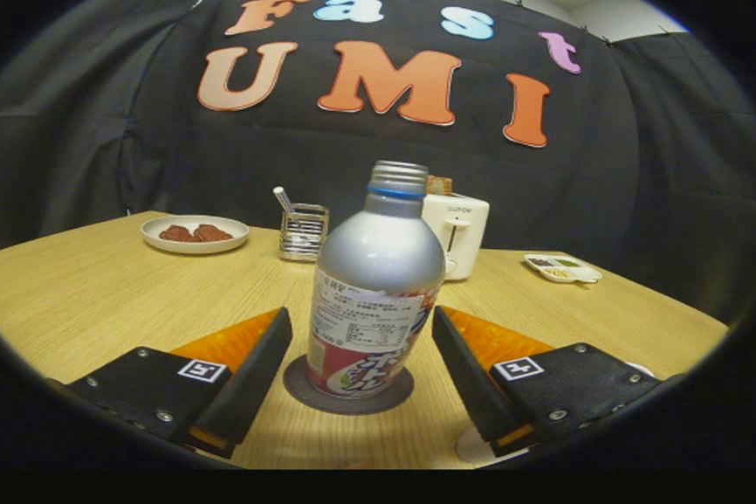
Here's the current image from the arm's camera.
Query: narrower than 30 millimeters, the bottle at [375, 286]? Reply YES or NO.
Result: NO.
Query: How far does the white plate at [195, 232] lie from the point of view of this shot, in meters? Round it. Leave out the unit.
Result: 0.48
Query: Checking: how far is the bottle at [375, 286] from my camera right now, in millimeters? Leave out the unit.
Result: 129
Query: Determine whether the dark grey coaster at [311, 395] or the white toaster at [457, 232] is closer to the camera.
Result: dark grey coaster
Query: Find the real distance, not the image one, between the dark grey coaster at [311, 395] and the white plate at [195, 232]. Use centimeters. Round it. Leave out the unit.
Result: 43
